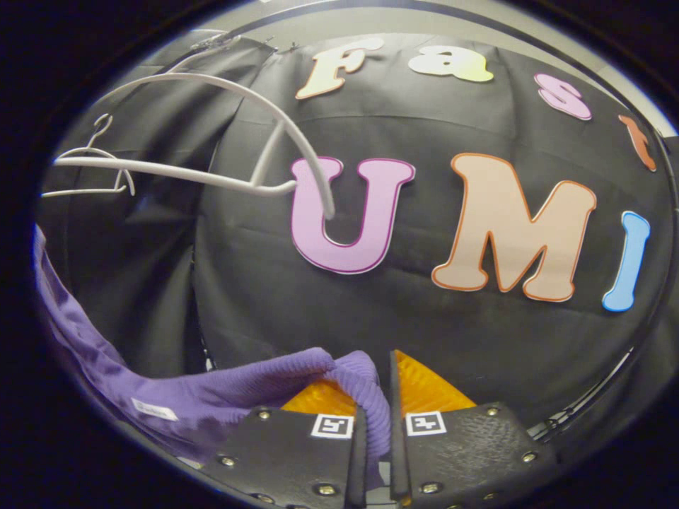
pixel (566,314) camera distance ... 29 centimetres
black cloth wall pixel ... (416,325)
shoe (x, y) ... Shoe not found
